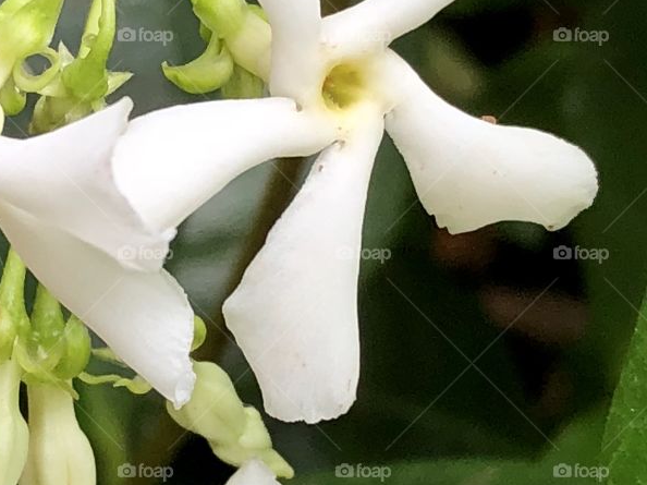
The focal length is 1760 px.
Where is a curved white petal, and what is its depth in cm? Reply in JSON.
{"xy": [309, 289], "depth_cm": 7.1}
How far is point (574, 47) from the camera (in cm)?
11.1
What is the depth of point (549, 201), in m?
0.077
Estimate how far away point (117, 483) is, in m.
0.109
